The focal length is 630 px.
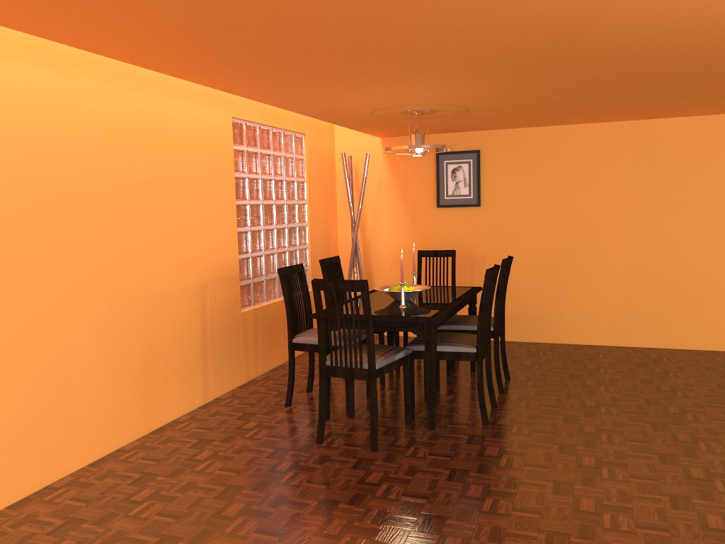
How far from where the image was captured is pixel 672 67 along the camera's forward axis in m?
2.83

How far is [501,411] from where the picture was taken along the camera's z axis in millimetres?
3426

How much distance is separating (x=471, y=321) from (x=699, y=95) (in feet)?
6.11

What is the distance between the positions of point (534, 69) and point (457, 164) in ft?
7.74

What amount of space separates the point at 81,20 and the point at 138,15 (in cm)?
19

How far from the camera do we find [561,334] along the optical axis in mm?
5015

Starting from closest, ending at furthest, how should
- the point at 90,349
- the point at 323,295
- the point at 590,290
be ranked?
1. the point at 90,349
2. the point at 590,290
3. the point at 323,295

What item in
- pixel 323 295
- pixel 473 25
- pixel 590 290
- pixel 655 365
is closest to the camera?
pixel 473 25

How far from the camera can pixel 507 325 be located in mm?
5154

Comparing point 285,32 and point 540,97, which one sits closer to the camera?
point 285,32

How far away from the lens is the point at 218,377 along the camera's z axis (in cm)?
383

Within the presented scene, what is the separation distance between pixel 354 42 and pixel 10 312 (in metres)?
1.68

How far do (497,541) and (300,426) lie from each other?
1402 mm

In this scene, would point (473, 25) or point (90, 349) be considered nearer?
point (473, 25)

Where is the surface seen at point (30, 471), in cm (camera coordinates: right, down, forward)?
(-135, 81, 256)

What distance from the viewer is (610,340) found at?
16.0ft

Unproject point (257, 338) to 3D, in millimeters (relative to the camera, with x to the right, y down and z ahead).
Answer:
(-715, 455, 4272)

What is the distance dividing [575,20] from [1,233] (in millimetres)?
2230

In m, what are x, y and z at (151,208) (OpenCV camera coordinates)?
(-1.09, -0.33, 3.24)

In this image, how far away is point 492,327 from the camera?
374 centimetres

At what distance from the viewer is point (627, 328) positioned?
15.9 feet

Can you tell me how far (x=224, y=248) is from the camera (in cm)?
388

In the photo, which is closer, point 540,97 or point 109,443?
point 109,443
